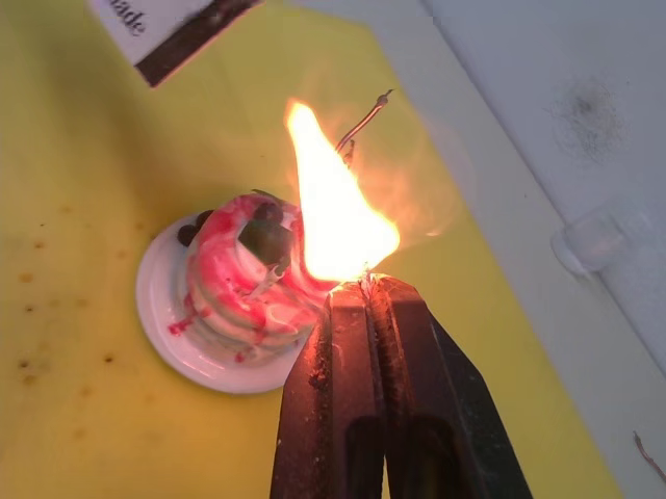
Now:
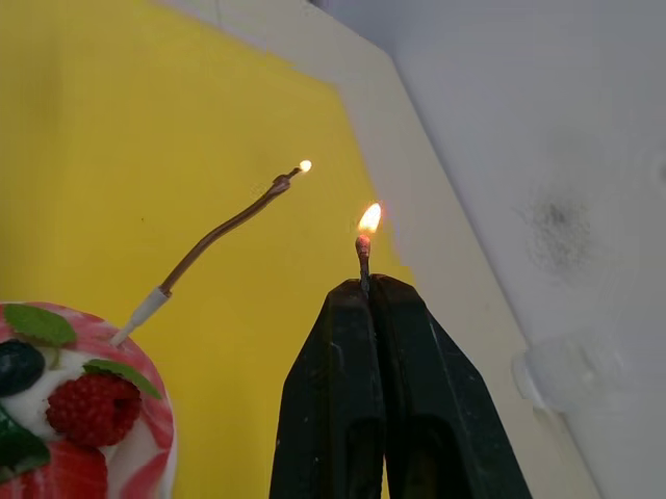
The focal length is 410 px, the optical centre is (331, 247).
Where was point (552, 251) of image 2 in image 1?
[581, 139]
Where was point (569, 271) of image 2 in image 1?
[598, 154]
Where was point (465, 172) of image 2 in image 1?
[493, 80]
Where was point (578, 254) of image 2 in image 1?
[605, 137]
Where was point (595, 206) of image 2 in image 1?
[619, 89]
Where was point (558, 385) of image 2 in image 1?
[593, 250]
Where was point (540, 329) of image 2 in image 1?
[576, 210]
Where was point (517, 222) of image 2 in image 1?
[547, 119]
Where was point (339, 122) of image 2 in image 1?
[375, 54]
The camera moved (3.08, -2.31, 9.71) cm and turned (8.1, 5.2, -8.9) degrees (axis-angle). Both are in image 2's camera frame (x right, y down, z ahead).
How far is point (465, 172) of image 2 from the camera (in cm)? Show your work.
Same point in image 1: (493, 80)
Lens distortion: small
With the camera's turn undone = (493, 80) rotated by (-8.1, -5.2, 8.9) degrees = (463, 170)
Shift in x = 463 - 465 = -2 px, too small to triangulate
Estimated depth: about 65.3 cm
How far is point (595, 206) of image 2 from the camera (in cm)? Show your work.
Same point in image 1: (619, 89)
Lens distortion: small
With the camera's turn undone = (619, 89) rotated by (-8.1, -5.2, 8.9) degrees = (573, 198)
Shift in x = 573 - 595 = -22 px
Pixels from centre = 573 - 331 = 242 px
Depth = (focal length * move right - pixels from centre * move ahead) / shift = (410 * 3.08 - 242 * 9.71) / (-22) = (1262.8 - 2349.82) / (-22) = -1087.02 / (-22) = 49.4 cm
